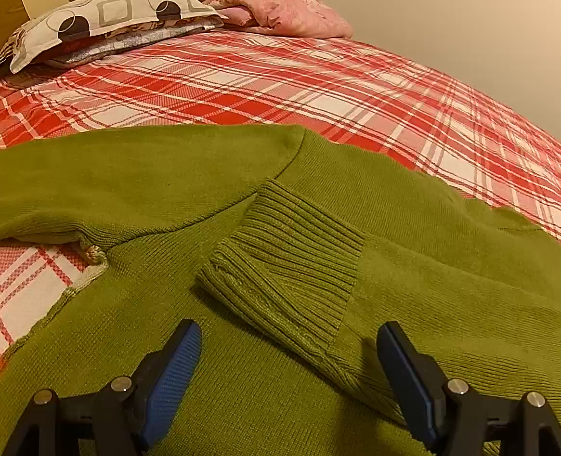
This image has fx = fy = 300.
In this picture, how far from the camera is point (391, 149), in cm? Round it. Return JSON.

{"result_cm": 28}

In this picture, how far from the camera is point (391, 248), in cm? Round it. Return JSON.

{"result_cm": 16}

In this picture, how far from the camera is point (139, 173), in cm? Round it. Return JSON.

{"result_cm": 18}

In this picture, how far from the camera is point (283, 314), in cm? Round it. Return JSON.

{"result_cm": 12}

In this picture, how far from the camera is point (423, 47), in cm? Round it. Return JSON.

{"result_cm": 140}

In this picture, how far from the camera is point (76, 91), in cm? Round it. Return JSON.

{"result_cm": 33}

